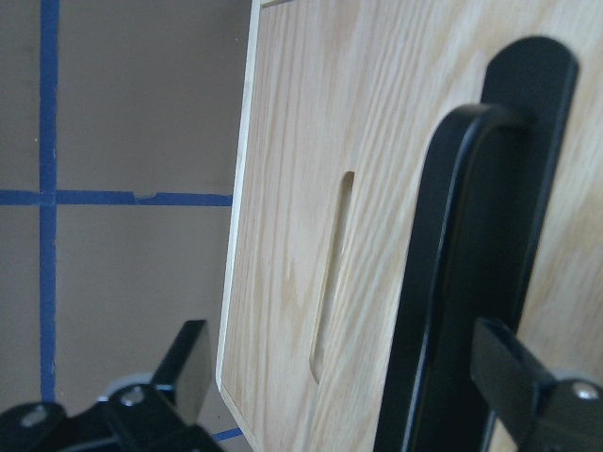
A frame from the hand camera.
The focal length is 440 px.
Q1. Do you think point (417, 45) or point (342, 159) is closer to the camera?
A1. Should be point (417, 45).

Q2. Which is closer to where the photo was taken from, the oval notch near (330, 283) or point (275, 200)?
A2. The oval notch near (330, 283) is closer.

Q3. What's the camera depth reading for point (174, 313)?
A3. Point (174, 313) sits about 365 millimeters away.

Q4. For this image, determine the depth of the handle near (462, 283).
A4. The depth is 136 millimeters.

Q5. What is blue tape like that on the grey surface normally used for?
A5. It is normally used for marking or masking off areas.

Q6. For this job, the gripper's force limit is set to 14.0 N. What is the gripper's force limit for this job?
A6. The gripper's force limit is 14.0 N.

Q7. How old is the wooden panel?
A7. The photo can't show how old the wooden panel is.

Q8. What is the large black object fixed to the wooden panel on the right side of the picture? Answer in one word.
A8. Handle

